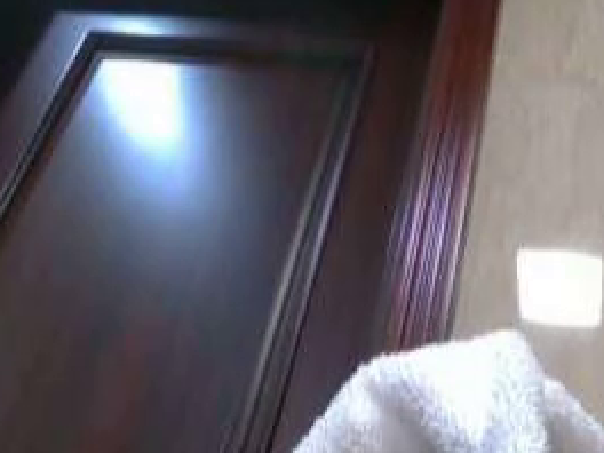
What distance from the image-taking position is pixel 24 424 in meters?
0.881

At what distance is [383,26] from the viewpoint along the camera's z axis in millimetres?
1085

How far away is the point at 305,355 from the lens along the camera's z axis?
82.3 centimetres

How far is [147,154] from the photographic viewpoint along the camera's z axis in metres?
1.055

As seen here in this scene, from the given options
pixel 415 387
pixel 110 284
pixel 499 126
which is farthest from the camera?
pixel 110 284

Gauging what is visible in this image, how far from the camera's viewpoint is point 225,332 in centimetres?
87.0

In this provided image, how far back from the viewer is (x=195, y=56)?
1.146 m

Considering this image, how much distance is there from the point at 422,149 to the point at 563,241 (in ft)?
0.544

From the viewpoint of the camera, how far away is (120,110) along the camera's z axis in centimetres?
111.9

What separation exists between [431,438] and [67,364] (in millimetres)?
751

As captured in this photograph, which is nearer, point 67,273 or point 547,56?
point 547,56

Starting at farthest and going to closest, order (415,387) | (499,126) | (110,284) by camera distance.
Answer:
(110,284), (499,126), (415,387)

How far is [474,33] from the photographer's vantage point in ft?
2.784

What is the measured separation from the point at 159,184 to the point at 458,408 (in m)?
0.841

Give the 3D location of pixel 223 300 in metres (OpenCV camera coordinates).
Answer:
(-0.085, 0.065, 0.895)

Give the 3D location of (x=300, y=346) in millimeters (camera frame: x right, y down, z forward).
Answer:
(2, 99, 831)

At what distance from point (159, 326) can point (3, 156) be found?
35.9 centimetres

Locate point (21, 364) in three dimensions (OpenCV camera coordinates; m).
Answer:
(-0.309, 0.119, 0.926)

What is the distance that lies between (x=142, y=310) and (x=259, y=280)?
0.137m

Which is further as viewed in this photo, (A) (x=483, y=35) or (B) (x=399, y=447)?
(A) (x=483, y=35)

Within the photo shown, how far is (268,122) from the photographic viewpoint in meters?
1.030

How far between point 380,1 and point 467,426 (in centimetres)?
94.5
